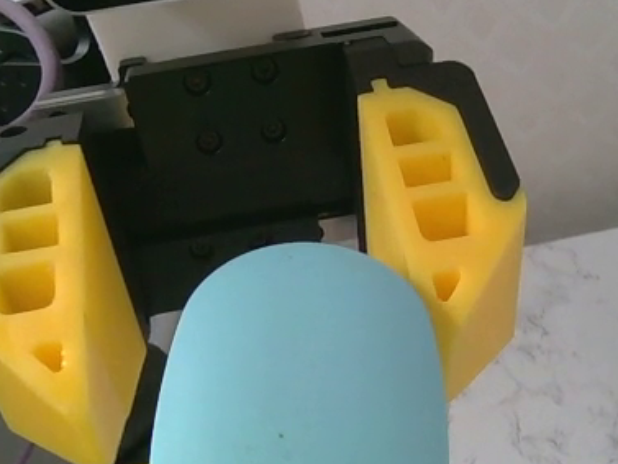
* **the surface at [38, 295] range from camera:** 4.5 in
* **nearest to cam (the surface at [408, 151]|the surface at [264, 230]):** The surface at [408, 151]
* **distance from camera to the surface at [468, 43]:** 25.7 in
* **the surface at [94, 341] depth value:** 4.2 in
* **the surface at [464, 145] camera range:** 5.1 in
